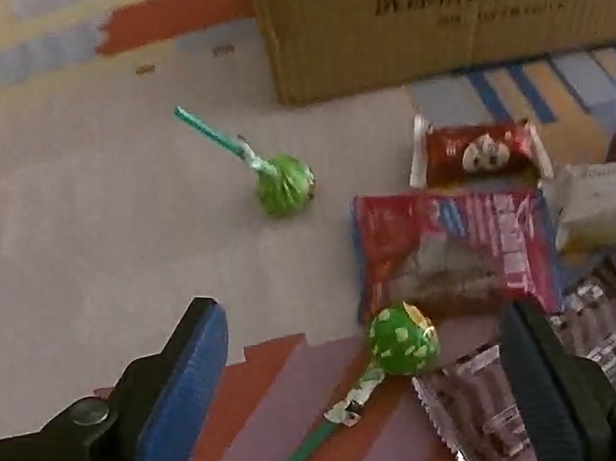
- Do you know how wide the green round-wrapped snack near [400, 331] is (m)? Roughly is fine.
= 0.02
